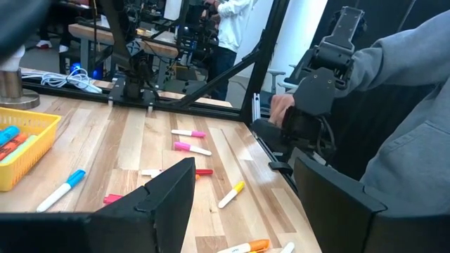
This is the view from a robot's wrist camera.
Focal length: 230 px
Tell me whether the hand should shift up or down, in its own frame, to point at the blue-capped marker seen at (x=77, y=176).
Down.
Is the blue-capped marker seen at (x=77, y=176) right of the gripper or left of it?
Left.
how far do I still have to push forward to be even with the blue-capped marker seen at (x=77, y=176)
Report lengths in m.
Approximately 0.21 m.
